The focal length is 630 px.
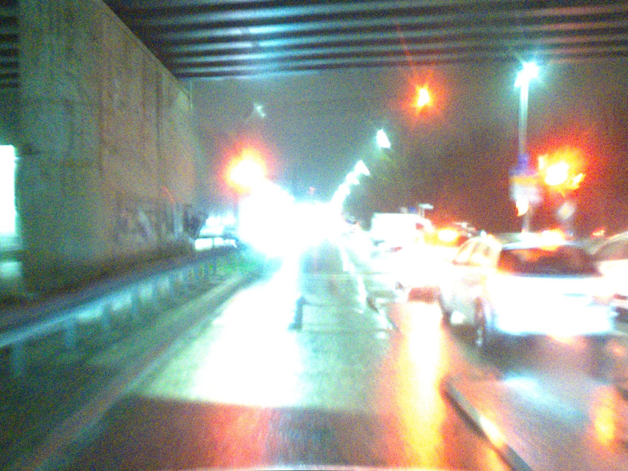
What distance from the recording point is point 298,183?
57.0m

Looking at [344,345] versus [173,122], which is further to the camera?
[173,122]

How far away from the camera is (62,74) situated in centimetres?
907

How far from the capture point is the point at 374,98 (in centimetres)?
2351

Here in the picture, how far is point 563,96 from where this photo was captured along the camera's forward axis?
128 feet

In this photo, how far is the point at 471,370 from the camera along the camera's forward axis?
696 cm

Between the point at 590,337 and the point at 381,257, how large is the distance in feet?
91.4

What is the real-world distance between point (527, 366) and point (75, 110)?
7.01 meters

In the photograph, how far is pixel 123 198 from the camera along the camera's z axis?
1062 cm

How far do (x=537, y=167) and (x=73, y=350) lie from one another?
122 ft

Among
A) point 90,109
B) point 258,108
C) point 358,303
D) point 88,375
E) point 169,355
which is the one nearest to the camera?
point 88,375

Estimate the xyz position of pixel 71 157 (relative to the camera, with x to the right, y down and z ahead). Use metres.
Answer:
(-3.55, -1.08, 9.19)

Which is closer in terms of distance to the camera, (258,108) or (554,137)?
(258,108)

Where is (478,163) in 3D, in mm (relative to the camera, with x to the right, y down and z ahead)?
(10487, -4360, 40796)

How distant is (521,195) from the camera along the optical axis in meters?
40.1

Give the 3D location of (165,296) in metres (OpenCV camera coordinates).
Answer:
(-2.80, 1.08, 11.86)

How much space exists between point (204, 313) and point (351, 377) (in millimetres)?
4492

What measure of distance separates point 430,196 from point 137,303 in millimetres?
51750

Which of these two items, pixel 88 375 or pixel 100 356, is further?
pixel 100 356

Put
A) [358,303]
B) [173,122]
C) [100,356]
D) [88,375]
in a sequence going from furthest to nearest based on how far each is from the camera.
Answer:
[173,122], [358,303], [100,356], [88,375]

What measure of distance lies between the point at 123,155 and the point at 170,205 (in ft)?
12.0

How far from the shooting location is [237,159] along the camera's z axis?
23.4m

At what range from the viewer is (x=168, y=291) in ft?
42.8
